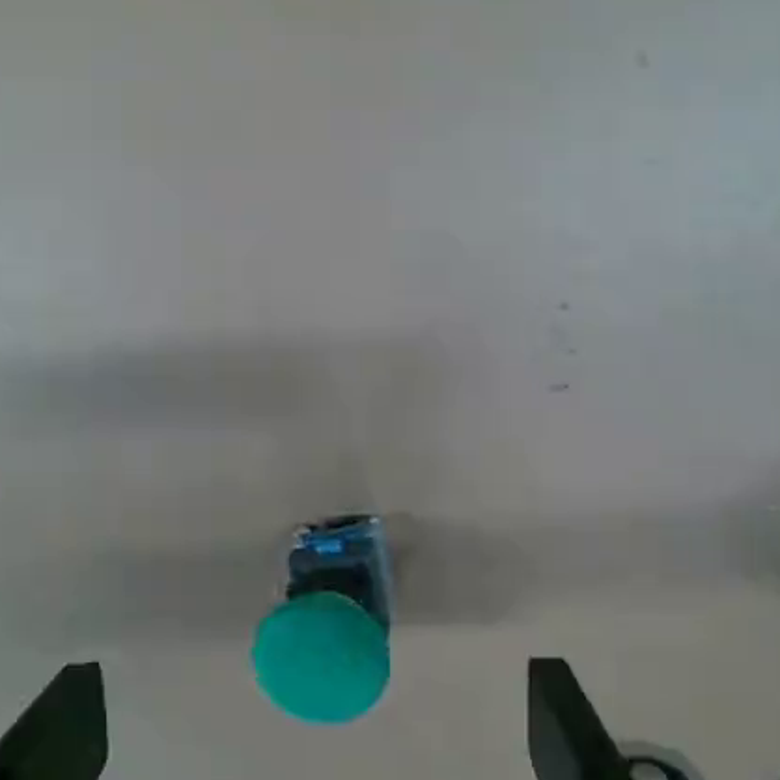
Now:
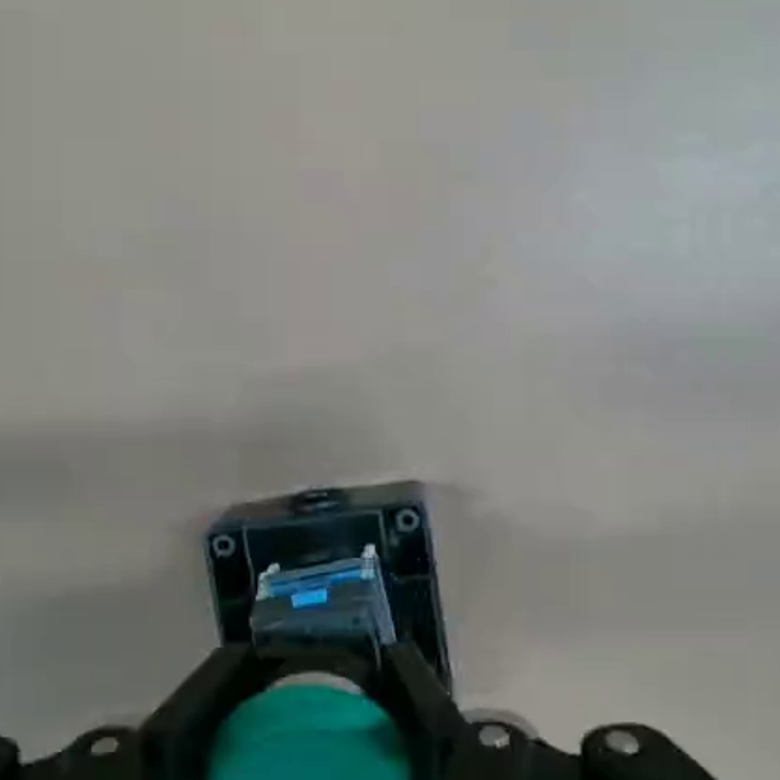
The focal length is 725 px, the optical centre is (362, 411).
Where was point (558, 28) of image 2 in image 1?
out of view
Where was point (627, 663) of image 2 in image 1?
out of view
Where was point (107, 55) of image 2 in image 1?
out of view
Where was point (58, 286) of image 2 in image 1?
out of view
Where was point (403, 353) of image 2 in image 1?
out of view
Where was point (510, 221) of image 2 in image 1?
out of view
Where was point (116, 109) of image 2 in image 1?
out of view
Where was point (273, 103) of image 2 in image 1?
out of view
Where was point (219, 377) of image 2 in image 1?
out of view
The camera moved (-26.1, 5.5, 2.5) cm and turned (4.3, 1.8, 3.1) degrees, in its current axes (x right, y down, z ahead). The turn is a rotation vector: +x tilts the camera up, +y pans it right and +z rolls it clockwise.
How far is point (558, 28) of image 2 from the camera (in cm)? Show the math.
Same point in image 1: out of view, so can't triangulate
Estimated depth ~ 23.6 cm
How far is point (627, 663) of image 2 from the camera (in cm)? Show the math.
Same point in image 1: out of view, so can't triangulate
Estimated depth ~ 25.7 cm
